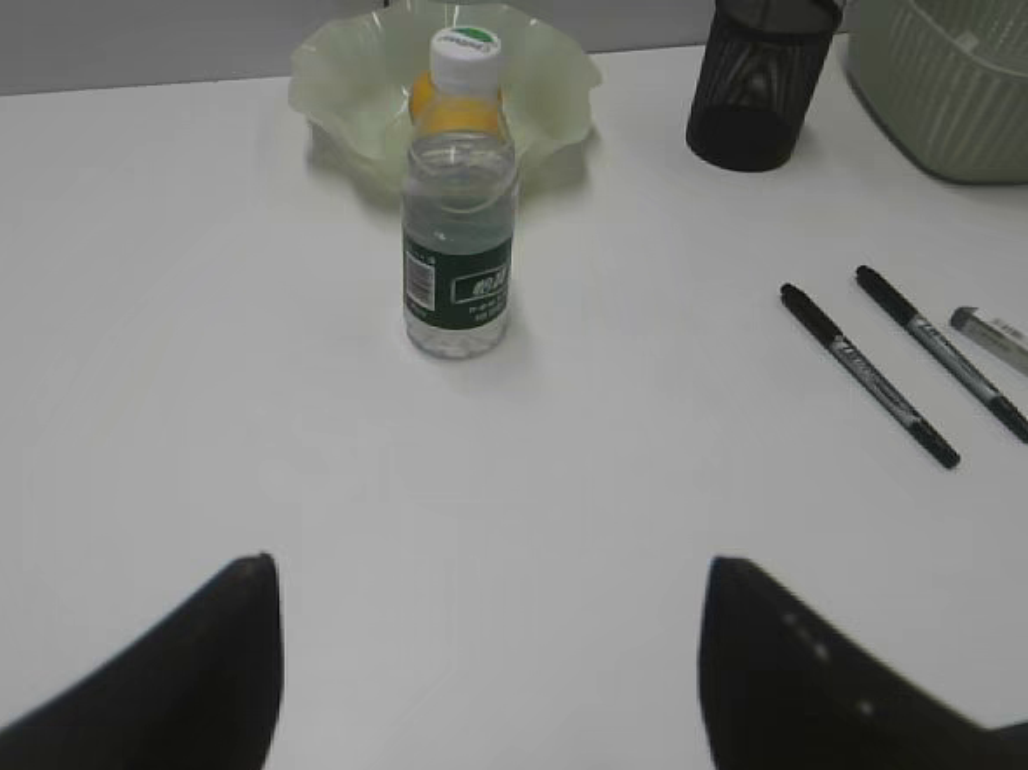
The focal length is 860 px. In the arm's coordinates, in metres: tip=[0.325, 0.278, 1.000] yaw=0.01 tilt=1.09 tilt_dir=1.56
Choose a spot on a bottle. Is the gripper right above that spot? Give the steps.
Bottle: pixel (459, 184)
Where the gripper would land: below the image
Error right in the image ≈ -0.005 m
Error up in the image ≈ 0.282 m
Image right, in the arm's axes = (cos(yaw), sin(yaw)) = (cos(0.01), sin(0.01)) = (1.000, 0.010)
Image up, in the arm's axes = (-sin(yaw), cos(yaw)) = (-0.010, 1.000)
Move = error right × image right + error up × image up = -0.005 × (1.000, 0.010) + 0.282 × (-0.010, 1.000) = (-0.008, 0.282) m
Target = tip + move = (0.325, 0.278) + (-0.008, 0.282) = (0.317, 0.560) m
Distance to move = √((-0.008)² + 0.282²) = 0.282 m
Lined up (within 0.02 m)? 0.282 ≥ 0.02, so no
